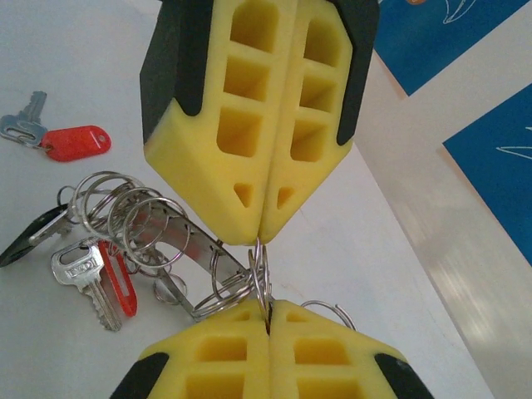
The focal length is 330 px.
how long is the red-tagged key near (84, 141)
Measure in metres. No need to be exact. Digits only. 0.04
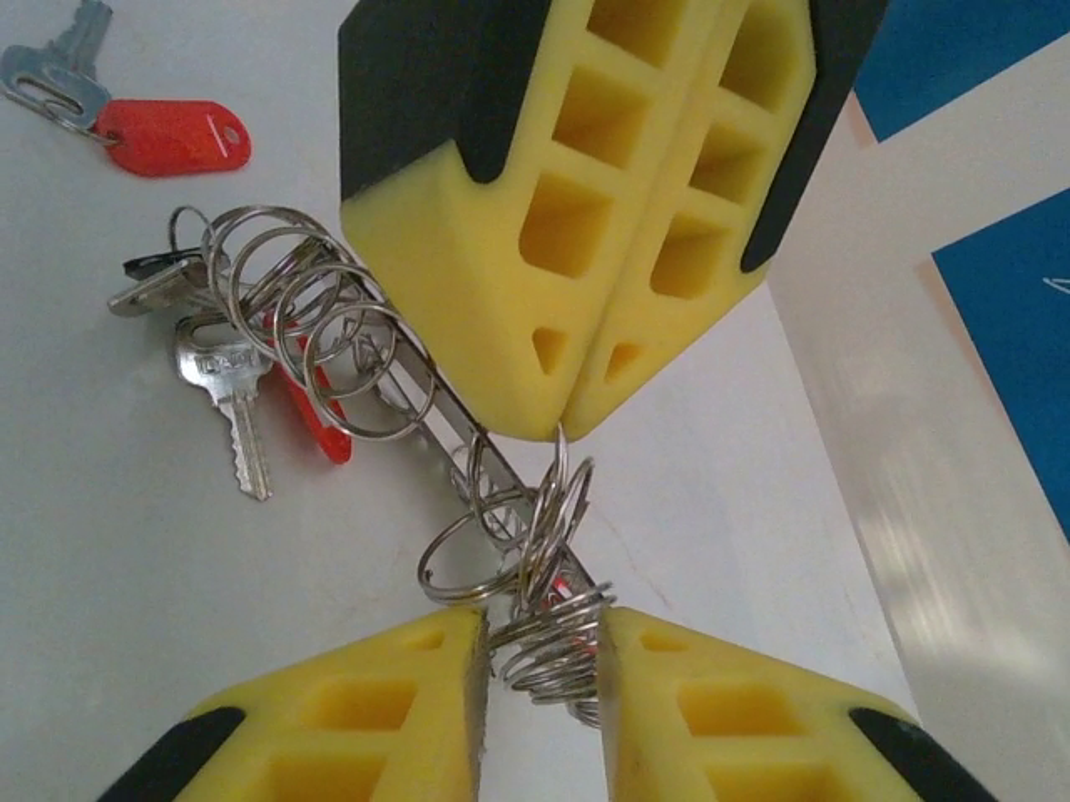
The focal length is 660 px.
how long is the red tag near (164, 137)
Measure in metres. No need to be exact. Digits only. 0.04
